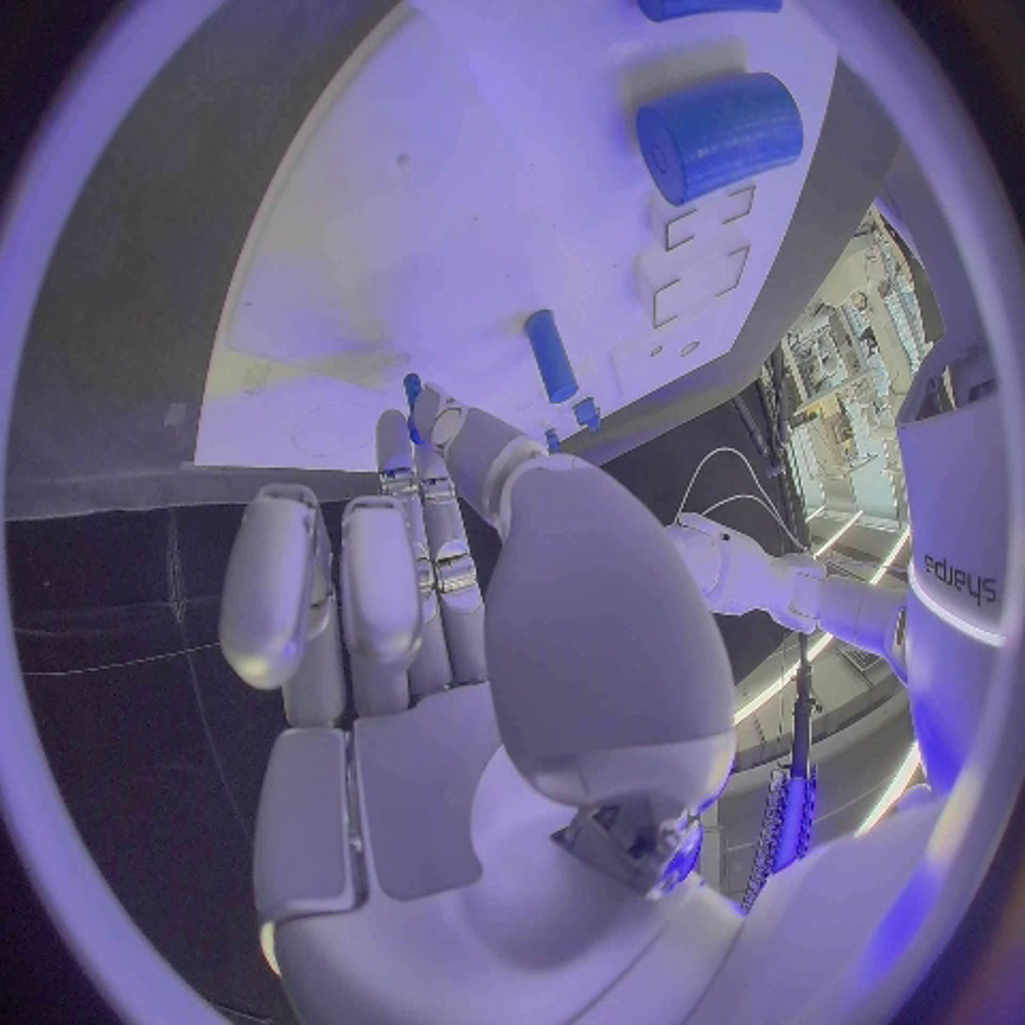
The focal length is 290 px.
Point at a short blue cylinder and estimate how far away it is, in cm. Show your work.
Pixel: (560, 383)
Edge pixels: (535, 311), (565, 398)
Apparent span = √((565 − 535)² + (398 − 311)²) = 92 px
True span ≈ 4.4 cm
Distance = focal length × true span / apparent span = 290 × 4.4 / 92 = 13.9 cm
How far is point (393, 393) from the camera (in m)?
0.174
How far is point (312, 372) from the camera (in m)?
0.128
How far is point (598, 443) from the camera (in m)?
0.519
